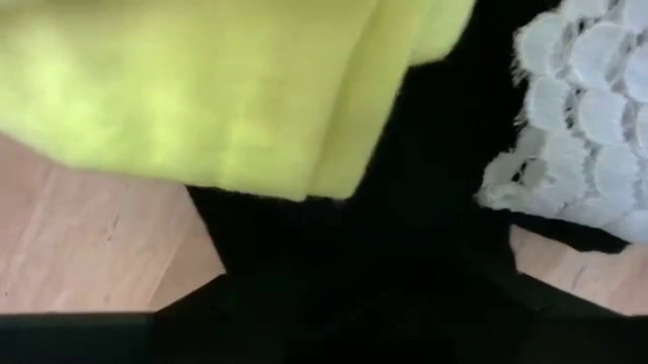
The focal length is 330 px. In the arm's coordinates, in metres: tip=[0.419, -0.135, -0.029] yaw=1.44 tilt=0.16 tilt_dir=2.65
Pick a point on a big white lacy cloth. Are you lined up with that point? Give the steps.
Big white lacy cloth: at (570, 177)
Going straight down, the gripper lands at: (356, 242)
Gap right in the image ≈ 0.037 m
Gap up in the image ≈ 0.028 m
Image right, in the arm's axes = (cos(yaw), sin(yaw)) = (cos(1.44), sin(1.44)) = (0.130, 0.991)
Image up, in the arm's axes = (-sin(yaw), cos(yaw)) = (-0.991, 0.130)
Move = gap right · image right + gap up · image up = 0.037 · (0.130, 0.991) + 0.028 · (-0.991, 0.130) = (-0.023, 0.040) m
Target = tip + move = (0.419, -0.135) + (-0.023, 0.040) = (0.396, -0.095) m
Length of the move = √((-0.023)² + 0.040²) = 0.046 m
Lined up (within 0.02 m)? 0.046 ≥ 0.02, so no
